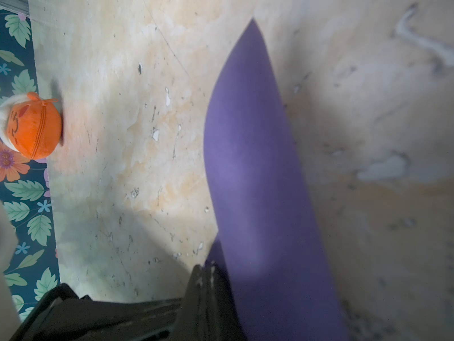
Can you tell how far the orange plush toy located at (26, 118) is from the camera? ~10.6 inches
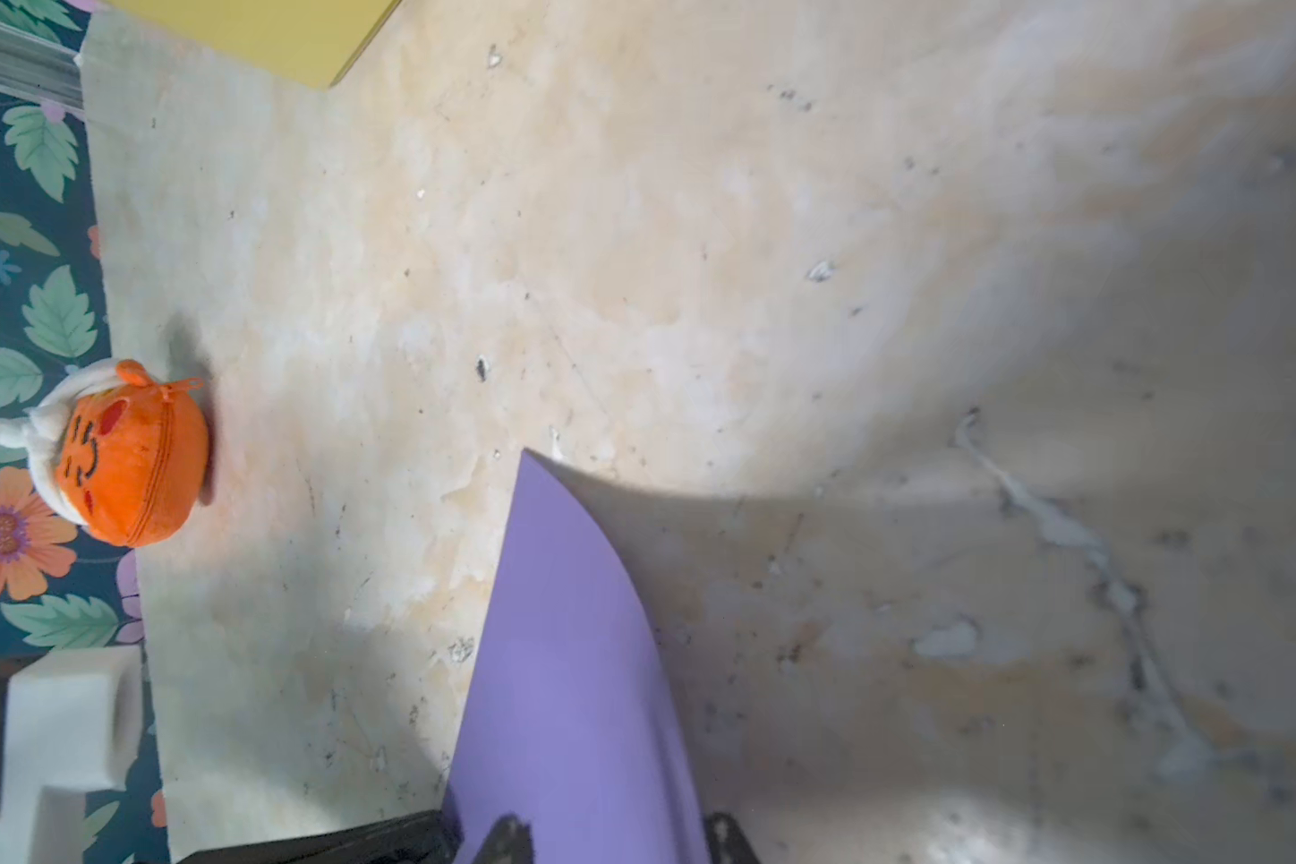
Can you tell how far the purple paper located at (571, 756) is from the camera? ~6.6 inches
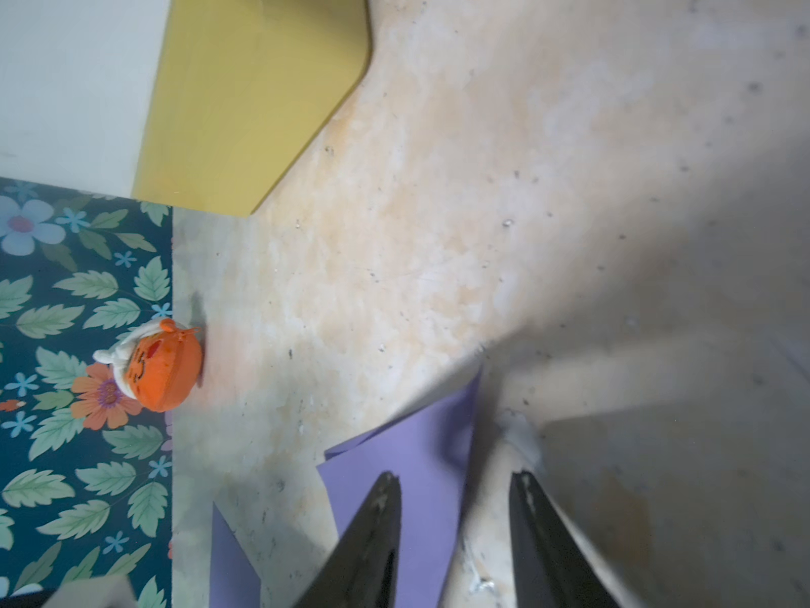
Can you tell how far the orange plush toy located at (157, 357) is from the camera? ~14.4 inches
